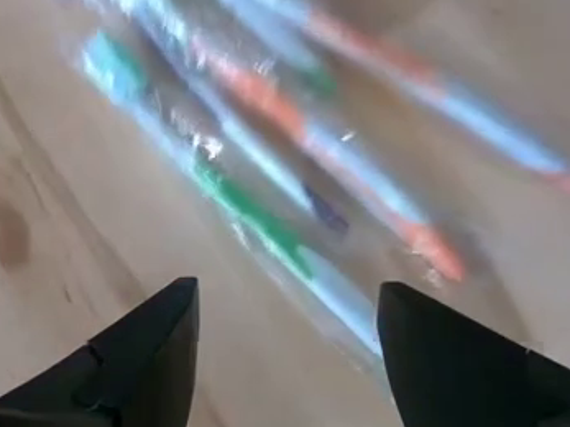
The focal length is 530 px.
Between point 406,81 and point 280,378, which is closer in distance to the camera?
point 280,378

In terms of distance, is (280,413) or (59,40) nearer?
(280,413)

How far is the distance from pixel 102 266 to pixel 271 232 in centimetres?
6.6

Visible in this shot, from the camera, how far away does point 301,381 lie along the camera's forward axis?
19.2 cm

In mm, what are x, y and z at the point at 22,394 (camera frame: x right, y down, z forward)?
(-31, 22, 60)

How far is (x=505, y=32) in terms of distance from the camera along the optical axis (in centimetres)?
21.7

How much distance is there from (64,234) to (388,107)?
0.14 metres

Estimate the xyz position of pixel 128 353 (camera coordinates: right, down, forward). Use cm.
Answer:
(-2.2, 1.9, 7.2)

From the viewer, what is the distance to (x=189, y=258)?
200mm

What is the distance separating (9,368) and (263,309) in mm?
99

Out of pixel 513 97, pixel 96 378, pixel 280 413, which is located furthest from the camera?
pixel 513 97

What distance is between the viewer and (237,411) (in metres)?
0.19

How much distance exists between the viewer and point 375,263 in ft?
0.66

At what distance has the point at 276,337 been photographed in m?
0.20

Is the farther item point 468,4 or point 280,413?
point 468,4

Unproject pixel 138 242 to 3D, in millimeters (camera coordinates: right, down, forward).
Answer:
(-56, 11, 201)

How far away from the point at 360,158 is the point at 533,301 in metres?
0.08

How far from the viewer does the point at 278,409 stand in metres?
0.19

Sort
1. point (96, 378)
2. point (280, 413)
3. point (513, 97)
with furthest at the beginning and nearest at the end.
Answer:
point (513, 97), point (280, 413), point (96, 378)

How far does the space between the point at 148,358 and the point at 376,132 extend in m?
0.16

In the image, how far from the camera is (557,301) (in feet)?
0.65

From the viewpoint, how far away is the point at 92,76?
213mm

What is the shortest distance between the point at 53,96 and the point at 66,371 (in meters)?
0.17
